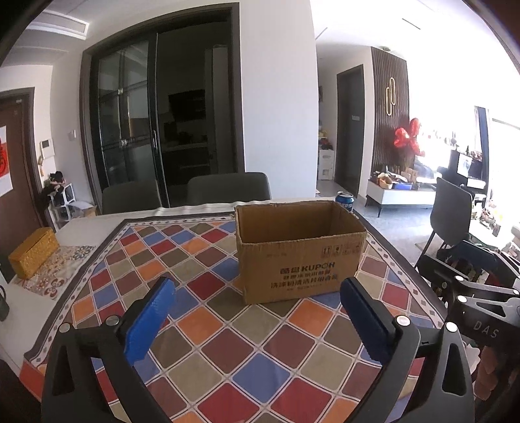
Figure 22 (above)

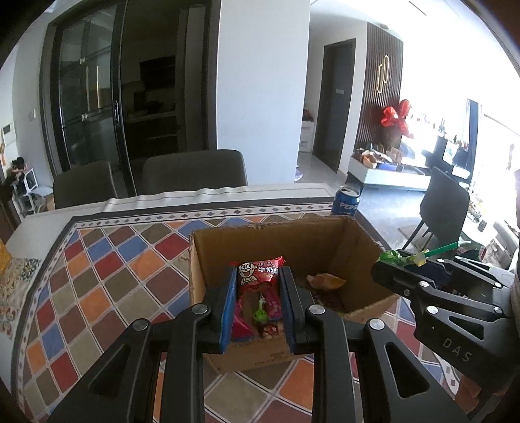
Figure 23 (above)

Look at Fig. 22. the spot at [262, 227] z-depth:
452 mm
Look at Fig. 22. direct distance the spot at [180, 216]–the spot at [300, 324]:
612 mm
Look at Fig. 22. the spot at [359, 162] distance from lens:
2901 mm
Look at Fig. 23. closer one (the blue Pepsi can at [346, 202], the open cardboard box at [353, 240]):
the open cardboard box
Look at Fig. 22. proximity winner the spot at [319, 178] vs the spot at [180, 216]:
the spot at [180, 216]
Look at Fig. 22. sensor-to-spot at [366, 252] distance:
499 mm
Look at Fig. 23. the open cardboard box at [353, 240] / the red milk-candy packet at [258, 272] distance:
216 mm
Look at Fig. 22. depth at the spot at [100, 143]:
1386 mm
